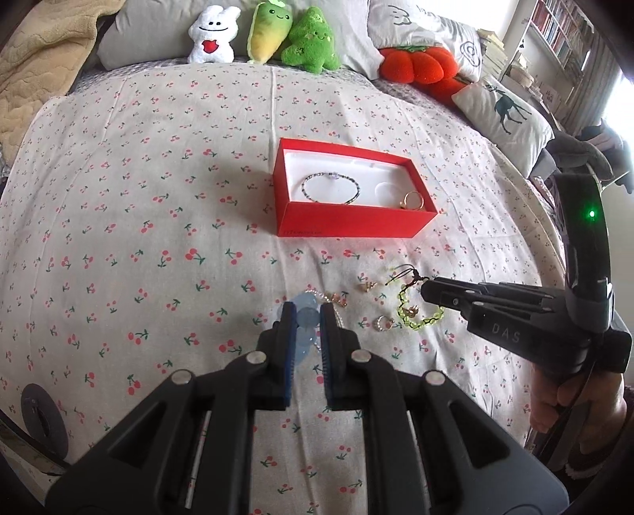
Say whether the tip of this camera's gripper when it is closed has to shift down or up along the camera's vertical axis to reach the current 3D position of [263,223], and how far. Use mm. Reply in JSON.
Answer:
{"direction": "up", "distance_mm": 62}

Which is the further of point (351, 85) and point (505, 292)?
point (351, 85)

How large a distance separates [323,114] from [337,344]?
1.309 feet

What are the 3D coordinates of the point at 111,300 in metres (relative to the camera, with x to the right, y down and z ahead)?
(-0.173, 0.045, 0.163)

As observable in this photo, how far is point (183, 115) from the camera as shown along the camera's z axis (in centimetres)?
30.7

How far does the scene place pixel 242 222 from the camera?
242 mm

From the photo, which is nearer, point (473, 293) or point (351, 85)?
point (473, 293)

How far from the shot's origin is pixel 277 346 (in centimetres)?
8.0

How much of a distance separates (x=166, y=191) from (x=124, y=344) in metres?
0.168

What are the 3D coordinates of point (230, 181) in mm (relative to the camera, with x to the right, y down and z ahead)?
(-88, -79, 265)

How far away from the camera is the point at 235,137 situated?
11.93 inches

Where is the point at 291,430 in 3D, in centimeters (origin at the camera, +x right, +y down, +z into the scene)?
(-1.1, 13.7, 14.7)

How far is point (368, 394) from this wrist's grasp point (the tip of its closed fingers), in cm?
7.4

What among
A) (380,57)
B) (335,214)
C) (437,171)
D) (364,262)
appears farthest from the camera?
(380,57)

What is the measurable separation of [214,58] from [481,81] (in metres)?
0.969

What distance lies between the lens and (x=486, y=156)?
0.495m

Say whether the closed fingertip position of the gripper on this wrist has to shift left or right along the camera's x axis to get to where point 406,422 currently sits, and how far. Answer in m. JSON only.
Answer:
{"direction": "right", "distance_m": 0.025}

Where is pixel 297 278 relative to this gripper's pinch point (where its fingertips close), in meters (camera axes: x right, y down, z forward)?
(-0.008, -0.008, 0.096)

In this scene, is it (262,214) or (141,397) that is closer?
(141,397)

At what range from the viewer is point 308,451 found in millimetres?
139

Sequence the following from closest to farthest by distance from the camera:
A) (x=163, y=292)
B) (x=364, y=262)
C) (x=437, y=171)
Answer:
(x=163, y=292) < (x=364, y=262) < (x=437, y=171)

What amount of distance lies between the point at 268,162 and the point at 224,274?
166 mm

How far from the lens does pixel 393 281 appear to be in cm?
25.1

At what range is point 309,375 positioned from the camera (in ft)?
0.585

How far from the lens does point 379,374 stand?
0.064m

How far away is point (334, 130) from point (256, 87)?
162 millimetres

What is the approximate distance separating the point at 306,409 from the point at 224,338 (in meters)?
0.086
